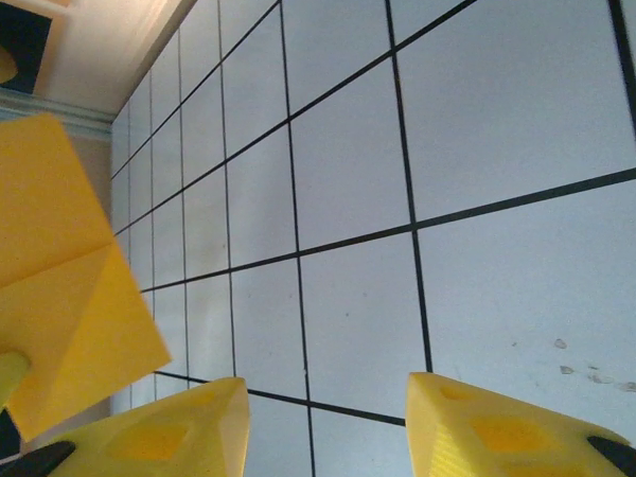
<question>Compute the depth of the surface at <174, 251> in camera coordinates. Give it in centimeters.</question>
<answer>I'd say 47.0 centimeters.</answer>
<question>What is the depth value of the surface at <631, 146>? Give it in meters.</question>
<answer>Estimated at 0.147 meters.</answer>
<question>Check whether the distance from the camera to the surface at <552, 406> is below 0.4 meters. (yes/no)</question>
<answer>yes</answer>
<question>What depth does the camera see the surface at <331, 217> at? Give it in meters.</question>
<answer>About 0.268 meters from the camera.</answer>
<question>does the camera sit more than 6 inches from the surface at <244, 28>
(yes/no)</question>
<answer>yes</answer>
